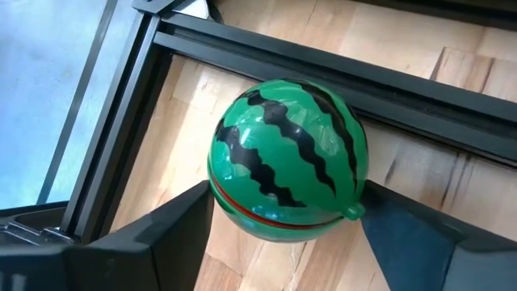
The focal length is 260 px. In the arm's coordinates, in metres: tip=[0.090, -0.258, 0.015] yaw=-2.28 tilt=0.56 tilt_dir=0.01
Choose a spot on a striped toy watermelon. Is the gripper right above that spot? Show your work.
Striped toy watermelon: pixel (282, 153)
Where the gripper would land: (287, 190)
Error right in the image: about 0.007 m
Error up in the image: about 0.014 m
Image right, in the arm's axes = (cos(yaw), sin(yaw)) = (cos(-2.28), sin(-2.28)) = (-0.651, -0.759)
Image up, in the arm's axes = (-sin(yaw), cos(yaw)) = (0.759, -0.651)
Move = error right * image right + error up * image up = 0.007 * (-0.651, -0.759) + 0.014 * (0.759, -0.651) = (0.006, -0.014) m
New position = tip + move = (0.090, -0.258) + (0.006, -0.014) = (0.096, -0.272) m
Length of the move = sqrt(0.006^2 + (-0.014)^2) = 0.015 m
Lined up (within 0.02 m)? 0.015 < 0.02, so yes
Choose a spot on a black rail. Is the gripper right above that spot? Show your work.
Black rail: pixel (324, 69)
Where the gripper would land: (287, 190)
Error right in the image: about 0.013 m
Error up in the image: about 0.054 m
Image right, in the arm's axes = (cos(yaw), sin(yaw)) = (cos(-2.28), sin(-2.28)) = (-0.651, -0.759)
Image up, in the arm's axes = (-sin(yaw), cos(yaw)) = (0.759, -0.651)
Move = error right * image right + error up * image up = 0.013 * (-0.651, -0.759) + 0.054 * (0.759, -0.651) = (0.033, -0.045) m
New position = tip + move = (0.090, -0.258) + (0.033, -0.045) = (0.123, -0.303) m
Length of the move = sqrt(0.033^2 + (-0.045)^2) = 0.056 m
Lined up (within 0.02 m)? 0.056 >= 0.02, so no
